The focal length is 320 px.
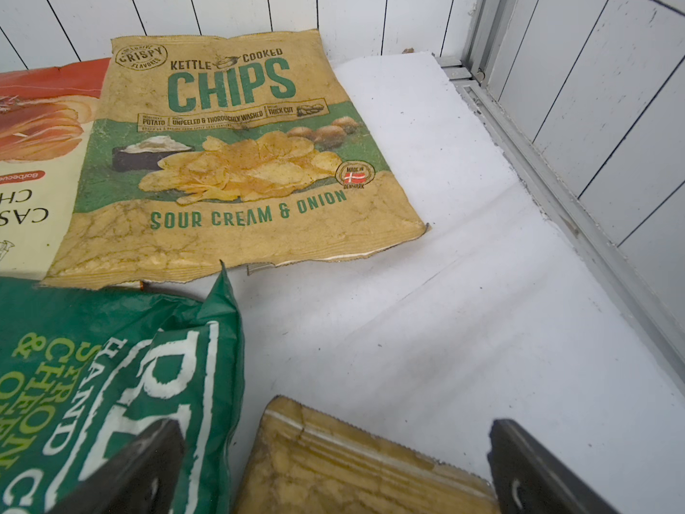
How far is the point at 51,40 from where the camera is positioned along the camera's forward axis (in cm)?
32.5

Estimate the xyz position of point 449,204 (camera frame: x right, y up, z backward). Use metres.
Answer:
(0.077, 0.036, -0.236)

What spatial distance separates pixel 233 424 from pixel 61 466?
6.0 centimetres

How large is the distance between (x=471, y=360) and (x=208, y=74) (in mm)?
303

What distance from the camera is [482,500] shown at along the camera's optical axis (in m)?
0.129

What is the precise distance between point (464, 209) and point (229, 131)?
18.7 cm

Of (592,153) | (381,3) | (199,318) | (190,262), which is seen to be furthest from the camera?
(381,3)

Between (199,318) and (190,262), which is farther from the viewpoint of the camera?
(190,262)

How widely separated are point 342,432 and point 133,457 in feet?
0.289

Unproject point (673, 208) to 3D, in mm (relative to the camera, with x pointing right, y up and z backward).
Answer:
(225, 31, -225)

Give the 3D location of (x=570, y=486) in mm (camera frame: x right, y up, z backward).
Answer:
(49, -46, -71)

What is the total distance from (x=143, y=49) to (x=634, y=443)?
1.461ft

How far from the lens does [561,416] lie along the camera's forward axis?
0.517ft

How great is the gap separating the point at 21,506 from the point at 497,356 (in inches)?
8.12

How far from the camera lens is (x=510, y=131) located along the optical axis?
327 mm

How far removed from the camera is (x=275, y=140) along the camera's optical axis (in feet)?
0.818

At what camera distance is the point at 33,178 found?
8.84 inches

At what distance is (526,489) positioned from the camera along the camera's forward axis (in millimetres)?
82

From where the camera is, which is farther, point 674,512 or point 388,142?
point 388,142

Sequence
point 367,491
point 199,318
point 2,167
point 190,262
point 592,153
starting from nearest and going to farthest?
point 367,491 < point 199,318 < point 190,262 < point 2,167 < point 592,153

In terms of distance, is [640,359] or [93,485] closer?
[93,485]

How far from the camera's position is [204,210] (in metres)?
0.206

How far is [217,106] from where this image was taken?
0.265 meters
